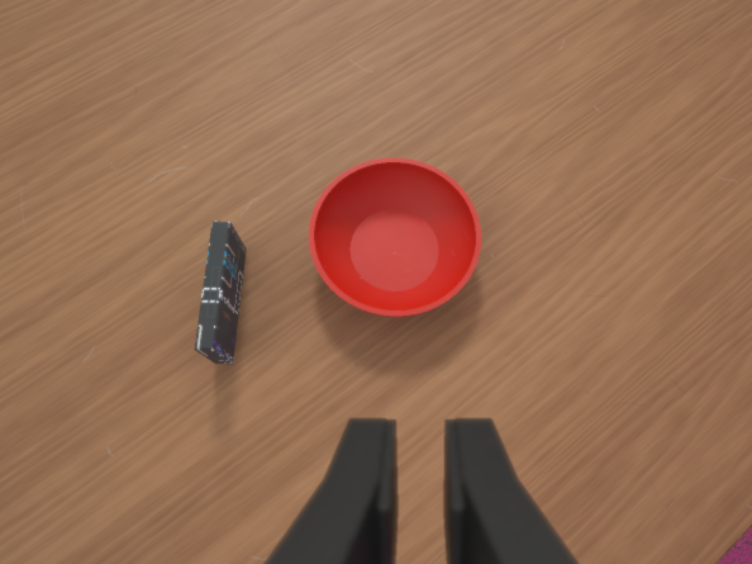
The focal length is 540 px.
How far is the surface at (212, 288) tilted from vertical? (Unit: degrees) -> 90°
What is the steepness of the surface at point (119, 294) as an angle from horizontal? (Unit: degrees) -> 0°
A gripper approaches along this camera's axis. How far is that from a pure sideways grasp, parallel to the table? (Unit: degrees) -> 70°
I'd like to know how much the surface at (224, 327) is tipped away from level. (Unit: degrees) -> 90°
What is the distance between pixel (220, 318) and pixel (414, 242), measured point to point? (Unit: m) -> 0.113 metres
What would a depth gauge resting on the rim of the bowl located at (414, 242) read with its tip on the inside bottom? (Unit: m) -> 0.022 metres
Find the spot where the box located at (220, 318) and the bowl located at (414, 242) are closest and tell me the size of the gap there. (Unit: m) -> 0.037 metres
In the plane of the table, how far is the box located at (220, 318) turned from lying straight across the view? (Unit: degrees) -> 88°
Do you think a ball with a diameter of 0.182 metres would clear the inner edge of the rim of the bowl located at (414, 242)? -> no
